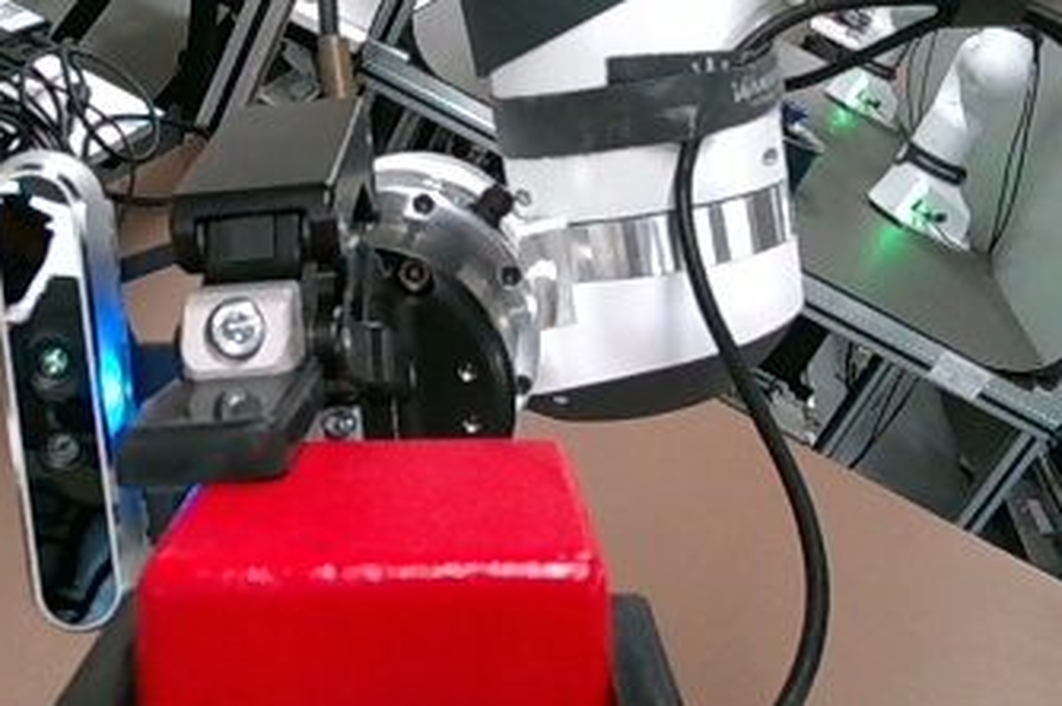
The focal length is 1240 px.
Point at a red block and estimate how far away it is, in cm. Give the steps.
Position in the image: (370, 653)
Endpoints: (138, 691), (608, 691)
Size in the image = 608 − 138 = 470 px
Real size ≈ 4.9 cm
Distance from the camera = focal length × real size ÷ size in the image = 1240 × 4.9 ÷ 470 = 12.9 cm
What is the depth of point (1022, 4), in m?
0.341
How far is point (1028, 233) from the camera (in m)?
2.482
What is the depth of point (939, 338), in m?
2.003
